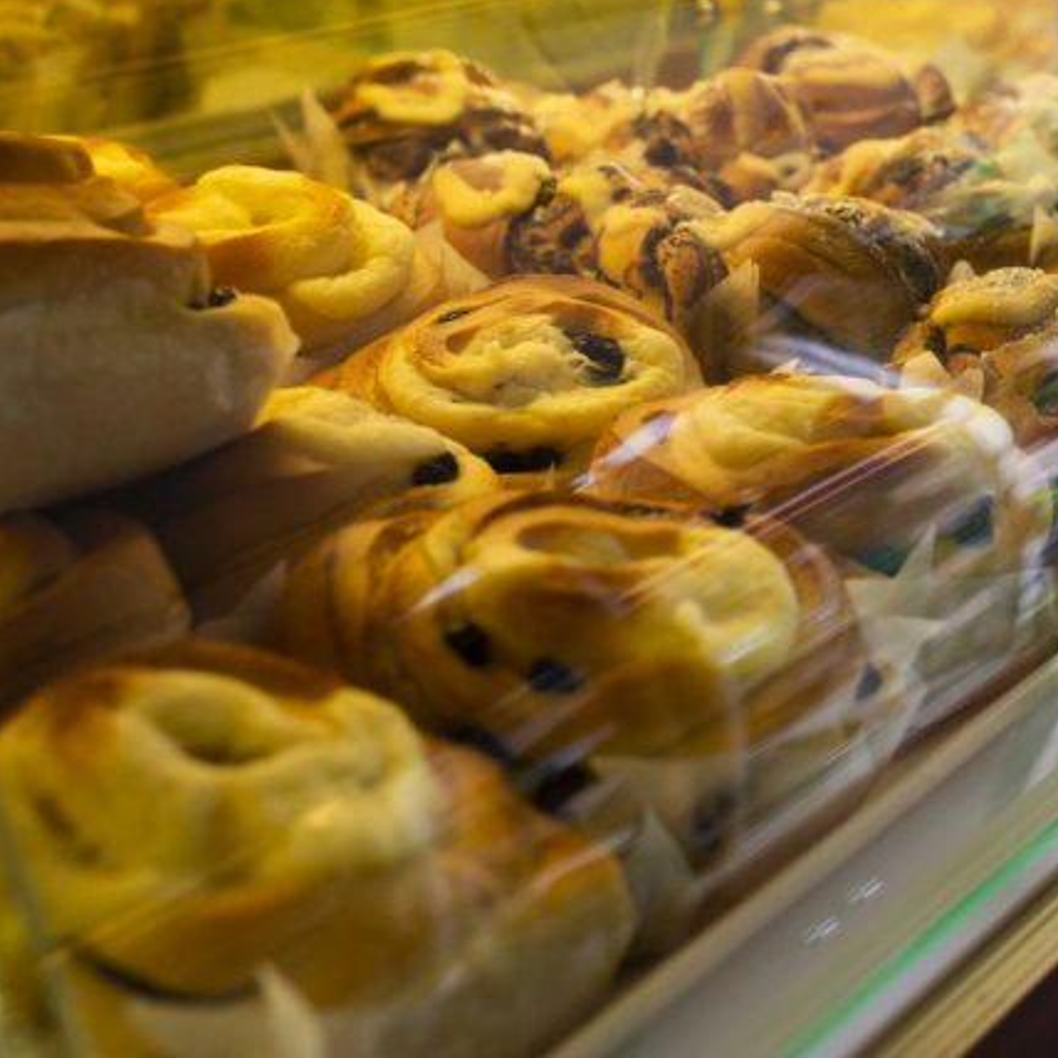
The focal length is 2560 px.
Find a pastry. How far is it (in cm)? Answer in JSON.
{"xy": [614, 668], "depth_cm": 49.8}
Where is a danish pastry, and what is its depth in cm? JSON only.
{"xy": [520, 369], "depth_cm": 58.6}
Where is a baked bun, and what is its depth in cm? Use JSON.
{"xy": [883, 507], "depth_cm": 55.6}
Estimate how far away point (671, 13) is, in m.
0.84
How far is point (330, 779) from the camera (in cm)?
46.1
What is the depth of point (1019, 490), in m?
0.58
